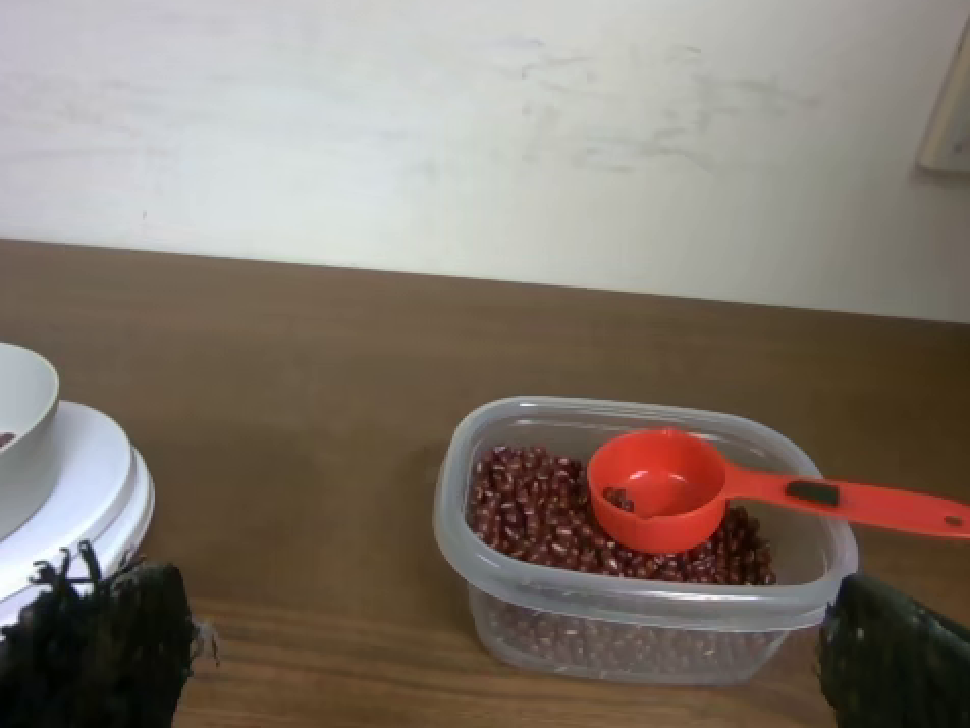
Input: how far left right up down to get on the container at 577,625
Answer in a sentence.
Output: You point straight at the container at 577,625 after moving 0.022 m right and 0.117 m down.
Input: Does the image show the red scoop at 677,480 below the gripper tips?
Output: No.
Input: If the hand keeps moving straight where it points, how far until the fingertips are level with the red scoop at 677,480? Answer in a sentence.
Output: Depth-wise, along the approach, the red scoop at 677,480 lies in front of the fingers by 0.175 m.
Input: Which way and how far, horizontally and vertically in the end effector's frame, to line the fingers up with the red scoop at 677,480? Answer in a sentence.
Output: To center the red scoop at 677,480 on the tool axis, the gripper moves 0.071 m right and 0.100 m down.
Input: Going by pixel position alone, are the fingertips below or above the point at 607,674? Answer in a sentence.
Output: The fingertips appear above the point at 607,674 in the photo.
